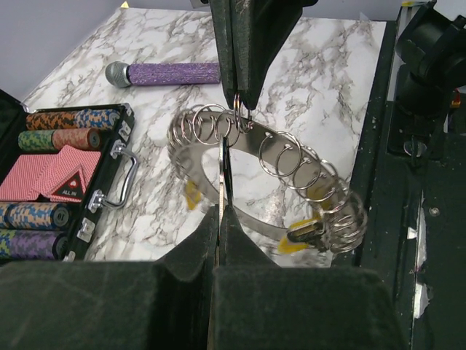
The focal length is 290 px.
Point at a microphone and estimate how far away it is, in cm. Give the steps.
Position in the image: (121, 74)
Opposite edges: (162, 63), (162, 84)
Apparent span = 84 - 63 = 21 px
Actual span: about 4.0 cm
Depth = focal length * actual span / apparent span = 290 * 4.0 / 21 = 55.2 cm
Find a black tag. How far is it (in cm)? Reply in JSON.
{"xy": [71, 189], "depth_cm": 44.1}
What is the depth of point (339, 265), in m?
0.344
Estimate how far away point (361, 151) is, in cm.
42.7
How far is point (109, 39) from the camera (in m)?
0.723
